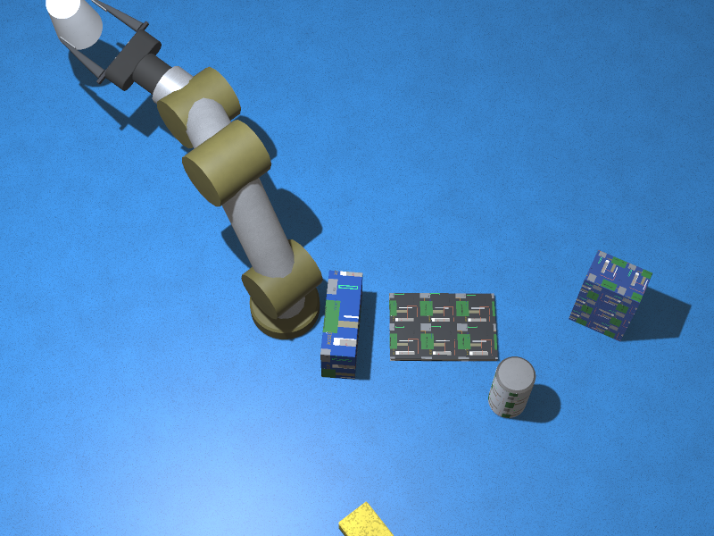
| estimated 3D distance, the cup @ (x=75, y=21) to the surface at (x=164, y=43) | 0.45 m. |
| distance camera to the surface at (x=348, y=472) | 1.89 m. |
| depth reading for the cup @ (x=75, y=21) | 1.87 m. |
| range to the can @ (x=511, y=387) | 1.83 m. |
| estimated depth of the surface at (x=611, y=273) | 1.89 m. |
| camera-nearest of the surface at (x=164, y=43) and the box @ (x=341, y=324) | The box @ (x=341, y=324). |
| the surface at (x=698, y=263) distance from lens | 2.08 m. |
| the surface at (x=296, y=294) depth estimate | 1.90 m. |
